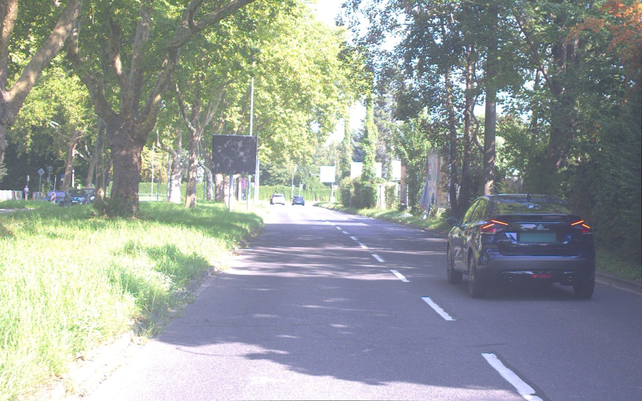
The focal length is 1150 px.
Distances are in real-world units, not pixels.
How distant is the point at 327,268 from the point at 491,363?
1215 centimetres

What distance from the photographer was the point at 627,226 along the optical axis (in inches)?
873

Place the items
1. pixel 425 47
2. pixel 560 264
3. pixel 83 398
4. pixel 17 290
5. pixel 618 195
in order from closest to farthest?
1. pixel 83 398
2. pixel 17 290
3. pixel 560 264
4. pixel 618 195
5. pixel 425 47

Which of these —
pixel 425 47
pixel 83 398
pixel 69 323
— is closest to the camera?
pixel 83 398

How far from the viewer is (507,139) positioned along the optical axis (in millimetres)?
37737

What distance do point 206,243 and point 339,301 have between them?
7424mm

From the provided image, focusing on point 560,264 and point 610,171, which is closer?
point 560,264

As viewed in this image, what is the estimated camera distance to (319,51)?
58.2 m

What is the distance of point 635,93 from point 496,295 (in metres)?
8.38

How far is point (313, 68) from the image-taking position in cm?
5501

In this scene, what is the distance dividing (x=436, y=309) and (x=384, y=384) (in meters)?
5.99

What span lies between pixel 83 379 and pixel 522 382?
12.1ft

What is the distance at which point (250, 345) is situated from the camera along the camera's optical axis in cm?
1190

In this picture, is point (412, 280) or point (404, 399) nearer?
point (404, 399)

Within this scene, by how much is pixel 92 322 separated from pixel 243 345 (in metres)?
2.30

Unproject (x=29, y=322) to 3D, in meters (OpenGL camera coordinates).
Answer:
(-2.19, -0.95, -8.67)

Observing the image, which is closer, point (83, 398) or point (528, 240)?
point (83, 398)

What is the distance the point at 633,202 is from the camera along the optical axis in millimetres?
19361

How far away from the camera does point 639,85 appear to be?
2009cm

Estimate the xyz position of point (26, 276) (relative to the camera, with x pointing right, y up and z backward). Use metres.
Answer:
(-2.95, -0.80, -11.55)

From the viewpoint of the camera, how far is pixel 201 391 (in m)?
9.12

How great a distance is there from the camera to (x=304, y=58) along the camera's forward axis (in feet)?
175

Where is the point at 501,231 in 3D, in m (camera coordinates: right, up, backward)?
(2.50, -0.48, -15.70)
